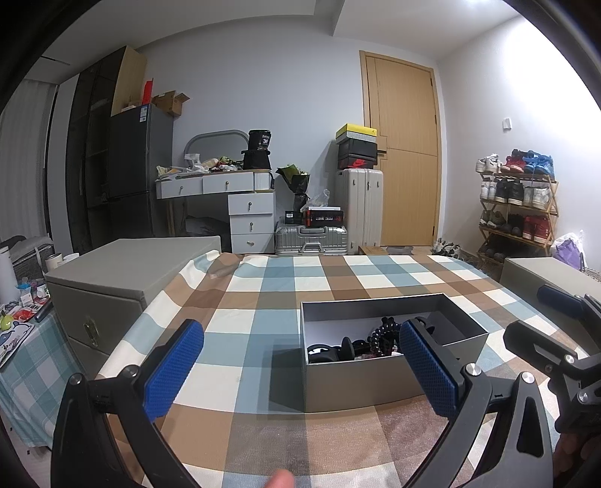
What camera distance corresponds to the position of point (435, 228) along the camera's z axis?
88.22 inches

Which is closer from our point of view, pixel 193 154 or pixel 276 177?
pixel 193 154

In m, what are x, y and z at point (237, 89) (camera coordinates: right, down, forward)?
(-0.602, -1.585, 1.718)

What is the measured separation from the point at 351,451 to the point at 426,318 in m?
0.19

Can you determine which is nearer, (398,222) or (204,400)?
(204,400)

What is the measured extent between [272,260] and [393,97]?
2298 millimetres

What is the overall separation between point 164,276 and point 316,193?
1.89 meters

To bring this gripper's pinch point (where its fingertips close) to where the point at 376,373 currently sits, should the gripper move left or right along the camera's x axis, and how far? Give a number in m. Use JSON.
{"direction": "right", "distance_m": 0.059}

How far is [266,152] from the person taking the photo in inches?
63.70

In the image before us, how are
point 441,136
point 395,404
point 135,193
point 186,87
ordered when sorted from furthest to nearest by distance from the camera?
1. point 441,136
2. point 186,87
3. point 135,193
4. point 395,404

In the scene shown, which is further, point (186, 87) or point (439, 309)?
point (186, 87)

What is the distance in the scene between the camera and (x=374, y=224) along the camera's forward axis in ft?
5.56

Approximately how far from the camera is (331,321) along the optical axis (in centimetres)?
25.1

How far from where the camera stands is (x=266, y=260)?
1.857ft

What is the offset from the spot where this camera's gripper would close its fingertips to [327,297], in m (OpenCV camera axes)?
(0.045, 0.034, 0.254)

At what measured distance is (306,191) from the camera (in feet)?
6.77

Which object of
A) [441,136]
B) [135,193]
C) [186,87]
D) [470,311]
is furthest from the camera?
[441,136]

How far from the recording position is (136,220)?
5.137ft

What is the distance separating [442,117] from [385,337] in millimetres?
2733

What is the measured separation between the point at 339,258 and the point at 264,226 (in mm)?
1202

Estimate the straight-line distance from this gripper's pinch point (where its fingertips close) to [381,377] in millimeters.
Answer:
95

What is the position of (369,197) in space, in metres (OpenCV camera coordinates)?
(0.507, -0.438, 1.624)

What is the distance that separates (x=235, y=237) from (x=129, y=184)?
1069 mm

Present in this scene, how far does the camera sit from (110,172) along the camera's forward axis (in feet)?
4.66

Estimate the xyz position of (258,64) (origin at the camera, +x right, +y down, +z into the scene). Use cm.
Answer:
(-41.2, -187.5, 163.9)

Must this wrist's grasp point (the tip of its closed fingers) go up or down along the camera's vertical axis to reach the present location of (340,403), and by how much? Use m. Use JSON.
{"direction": "down", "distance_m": 0.092}

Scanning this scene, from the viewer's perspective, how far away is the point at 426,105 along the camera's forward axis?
1835 mm
